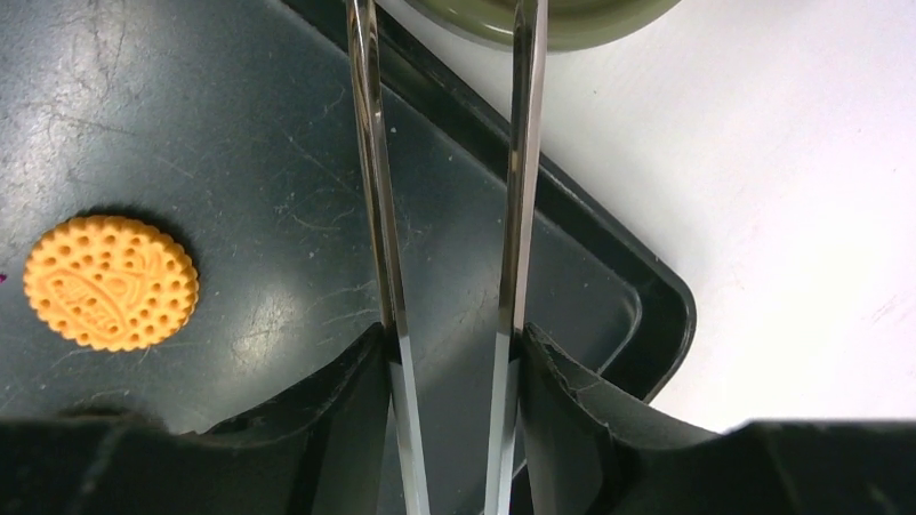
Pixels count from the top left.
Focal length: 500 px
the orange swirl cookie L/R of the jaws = left
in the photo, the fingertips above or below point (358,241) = below
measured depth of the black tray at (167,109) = 6.1 in
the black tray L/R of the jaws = left
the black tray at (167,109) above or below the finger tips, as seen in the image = above
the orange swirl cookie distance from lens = 6.2 in
